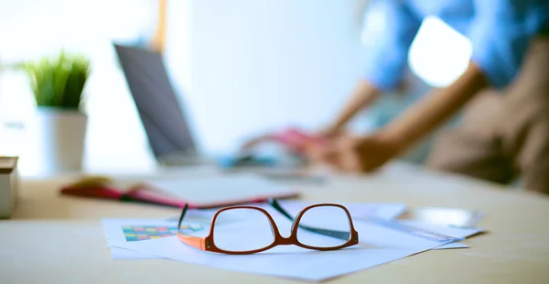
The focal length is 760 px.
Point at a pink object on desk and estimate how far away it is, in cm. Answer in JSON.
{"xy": [152, 195], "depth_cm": 84.2}
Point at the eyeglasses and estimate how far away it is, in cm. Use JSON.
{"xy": [268, 233], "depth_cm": 68.2}
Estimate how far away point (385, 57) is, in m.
1.766
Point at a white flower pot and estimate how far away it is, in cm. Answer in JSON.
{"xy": [60, 138], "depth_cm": 111.0}
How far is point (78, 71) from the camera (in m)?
1.095
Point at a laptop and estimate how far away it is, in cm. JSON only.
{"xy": [176, 120], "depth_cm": 136.4}
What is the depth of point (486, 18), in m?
1.245
